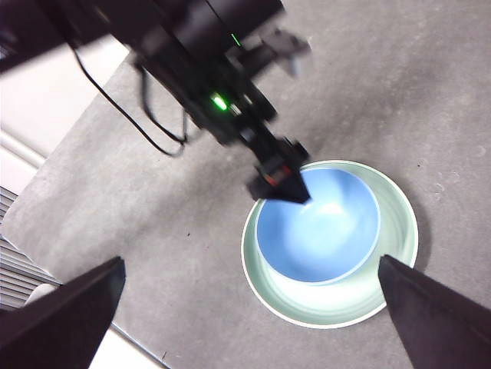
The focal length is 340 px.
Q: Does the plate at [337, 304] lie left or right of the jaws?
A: Right.
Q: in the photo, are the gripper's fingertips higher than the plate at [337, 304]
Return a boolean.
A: True.
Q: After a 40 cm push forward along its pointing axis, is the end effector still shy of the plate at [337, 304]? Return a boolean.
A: False
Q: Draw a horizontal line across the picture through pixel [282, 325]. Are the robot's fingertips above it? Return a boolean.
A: True.
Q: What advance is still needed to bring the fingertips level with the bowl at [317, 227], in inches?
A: About 10.7 in.
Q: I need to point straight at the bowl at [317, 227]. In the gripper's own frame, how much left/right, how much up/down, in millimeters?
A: Right: 81 mm, down: 131 mm.
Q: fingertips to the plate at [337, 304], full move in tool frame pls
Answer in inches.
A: Right: 3.6 in, down: 7.3 in, forward: 7.8 in.
